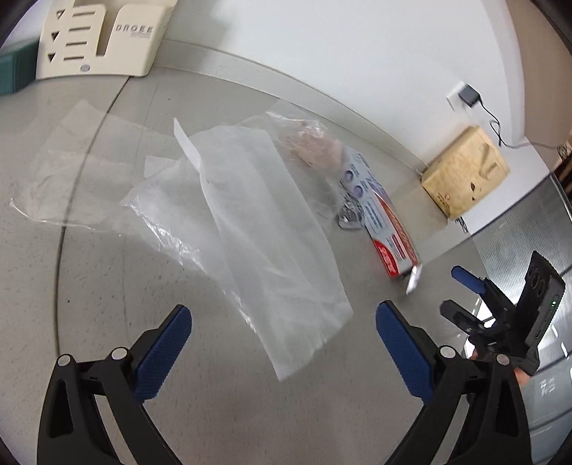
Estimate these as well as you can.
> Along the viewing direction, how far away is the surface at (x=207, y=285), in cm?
14.8 centimetres
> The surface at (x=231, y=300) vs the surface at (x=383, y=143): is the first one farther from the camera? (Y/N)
N
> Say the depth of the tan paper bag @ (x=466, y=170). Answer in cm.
60.9 centimetres
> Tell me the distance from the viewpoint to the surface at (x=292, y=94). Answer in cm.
41.8 centimetres
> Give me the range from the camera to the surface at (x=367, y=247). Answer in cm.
27.9 centimetres
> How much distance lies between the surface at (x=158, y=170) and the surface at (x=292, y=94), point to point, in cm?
36.0 centimetres
